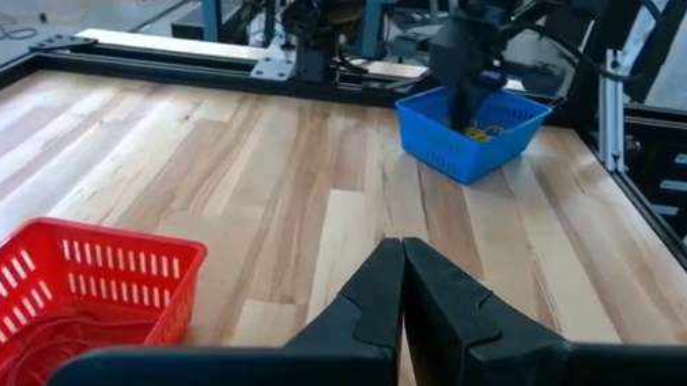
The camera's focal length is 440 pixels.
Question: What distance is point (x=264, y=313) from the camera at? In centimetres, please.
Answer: About 30.1 centimetres.

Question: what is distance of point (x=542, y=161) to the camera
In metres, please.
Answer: About 0.504 metres.

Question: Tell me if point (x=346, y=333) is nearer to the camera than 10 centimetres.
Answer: Yes.

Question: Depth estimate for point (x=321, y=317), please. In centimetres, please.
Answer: About 6.7 centimetres.

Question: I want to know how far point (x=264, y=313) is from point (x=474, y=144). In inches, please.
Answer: About 9.6 inches.

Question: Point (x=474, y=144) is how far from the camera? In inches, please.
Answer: About 16.1 inches.

